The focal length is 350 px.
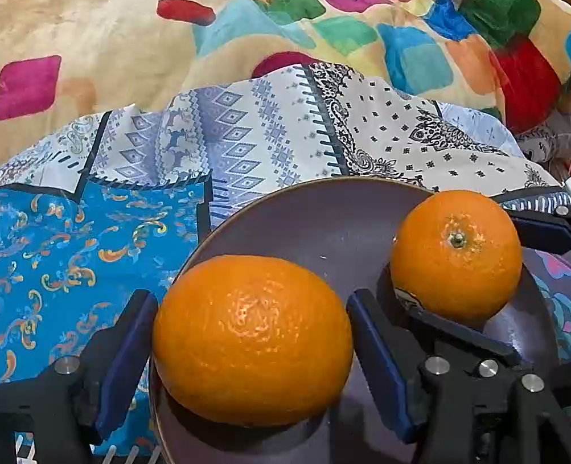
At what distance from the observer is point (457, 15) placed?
1.648 ft

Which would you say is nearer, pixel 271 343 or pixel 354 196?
pixel 271 343

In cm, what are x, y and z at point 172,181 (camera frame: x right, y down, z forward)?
(-10.1, -4.4, 30.0)

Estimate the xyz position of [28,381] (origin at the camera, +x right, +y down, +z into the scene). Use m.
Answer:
(-0.059, 0.037, 0.060)

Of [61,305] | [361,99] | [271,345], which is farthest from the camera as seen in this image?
[361,99]

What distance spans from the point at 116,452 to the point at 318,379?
100 millimetres

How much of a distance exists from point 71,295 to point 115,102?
0.774ft

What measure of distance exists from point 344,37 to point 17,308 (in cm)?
45.4

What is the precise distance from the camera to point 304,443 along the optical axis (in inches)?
4.92

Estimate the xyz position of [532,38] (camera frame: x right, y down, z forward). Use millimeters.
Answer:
(427, -309, 410)

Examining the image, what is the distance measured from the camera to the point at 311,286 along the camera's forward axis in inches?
4.07

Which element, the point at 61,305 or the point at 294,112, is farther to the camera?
the point at 294,112

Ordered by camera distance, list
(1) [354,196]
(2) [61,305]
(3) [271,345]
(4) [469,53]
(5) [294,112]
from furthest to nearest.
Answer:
(4) [469,53], (5) [294,112], (1) [354,196], (2) [61,305], (3) [271,345]

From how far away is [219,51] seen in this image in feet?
1.014

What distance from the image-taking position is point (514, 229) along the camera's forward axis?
13.7 centimetres

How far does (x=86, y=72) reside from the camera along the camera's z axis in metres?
0.306

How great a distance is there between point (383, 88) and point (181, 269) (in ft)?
0.972

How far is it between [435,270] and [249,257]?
0.079 meters

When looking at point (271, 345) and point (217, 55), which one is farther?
point (217, 55)

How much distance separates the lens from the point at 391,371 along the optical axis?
79mm

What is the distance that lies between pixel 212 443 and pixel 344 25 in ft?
1.599

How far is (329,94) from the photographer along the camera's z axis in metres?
0.299

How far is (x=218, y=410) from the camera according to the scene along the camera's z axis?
0.089m
